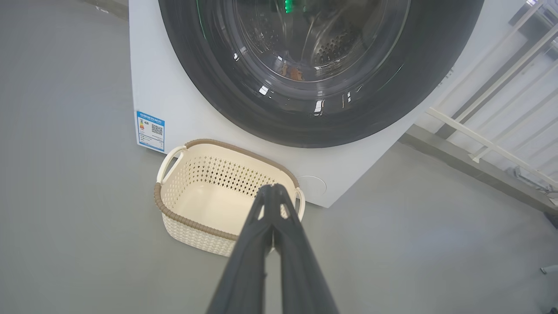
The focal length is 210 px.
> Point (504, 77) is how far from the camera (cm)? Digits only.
111.7
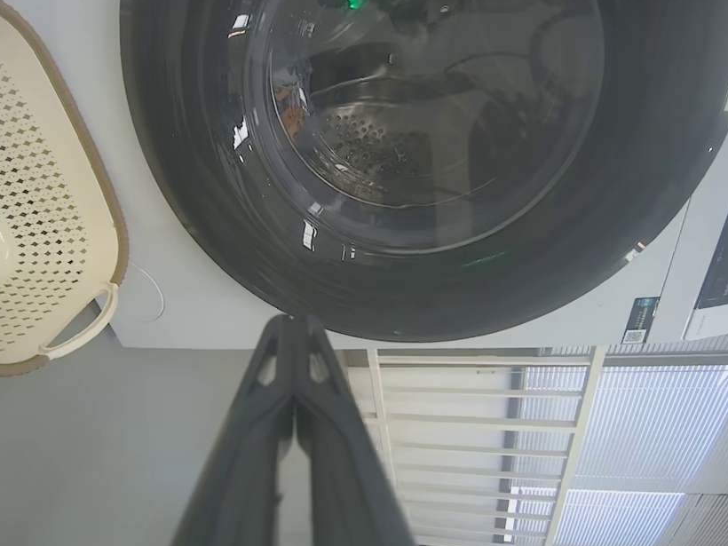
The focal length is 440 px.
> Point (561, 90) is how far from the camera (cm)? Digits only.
35.9
